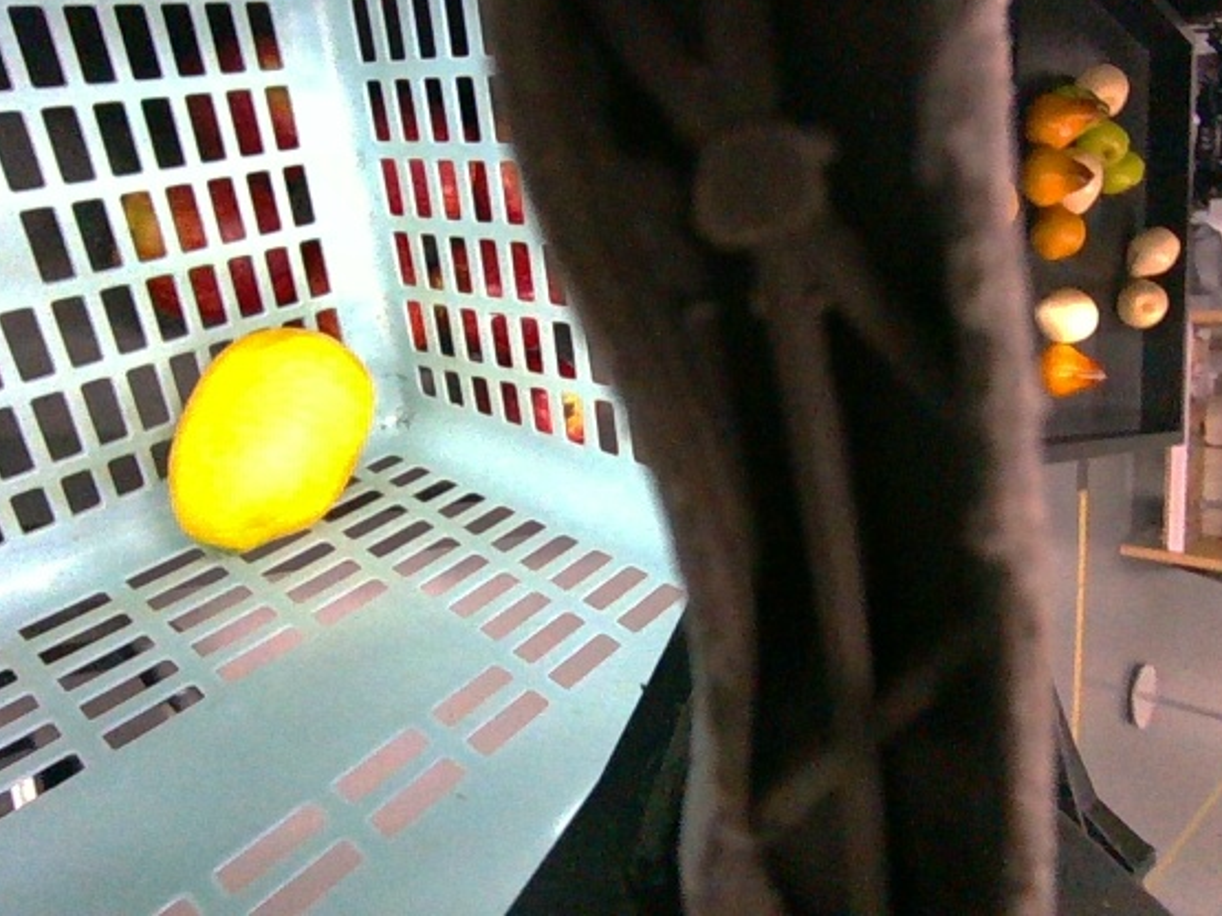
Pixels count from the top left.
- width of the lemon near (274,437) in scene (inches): 2.3
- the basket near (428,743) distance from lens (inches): 9.0
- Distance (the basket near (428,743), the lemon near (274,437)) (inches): 4.7
